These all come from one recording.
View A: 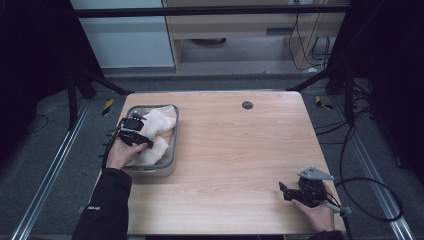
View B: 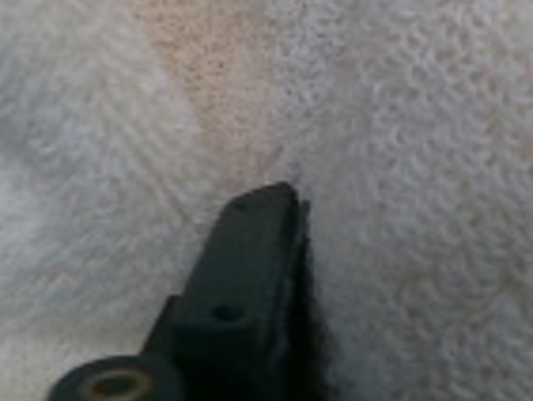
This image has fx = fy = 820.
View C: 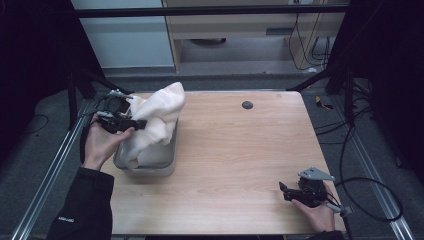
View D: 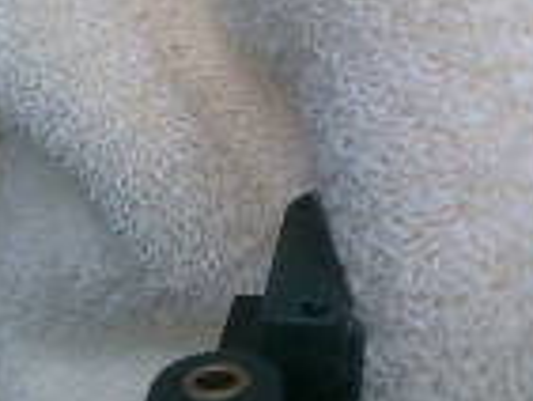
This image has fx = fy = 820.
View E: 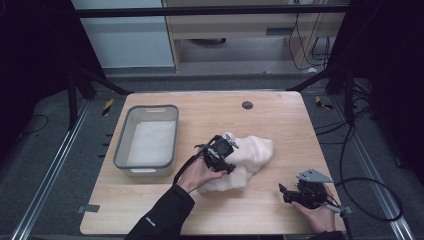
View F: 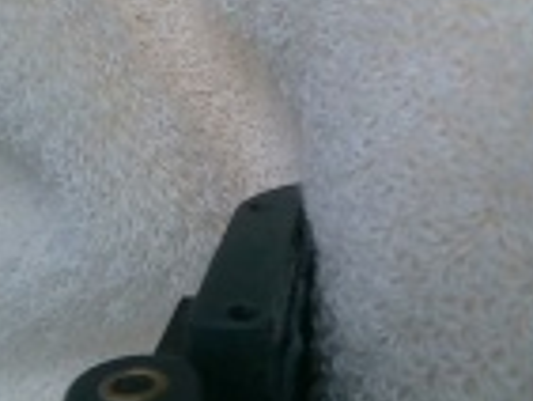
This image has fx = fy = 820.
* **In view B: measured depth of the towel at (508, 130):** 3.0 in.
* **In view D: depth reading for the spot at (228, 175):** 4.2 in.
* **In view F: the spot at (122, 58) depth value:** 6.0 in.
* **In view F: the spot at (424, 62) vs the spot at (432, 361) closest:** The spot at (432, 361).
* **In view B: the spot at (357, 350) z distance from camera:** 3.4 in.
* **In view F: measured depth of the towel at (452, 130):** 4.0 in.
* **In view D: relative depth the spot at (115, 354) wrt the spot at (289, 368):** 1.8 in.
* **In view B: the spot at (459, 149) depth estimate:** 3.1 in.
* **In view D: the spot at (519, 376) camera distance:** 2.9 in.
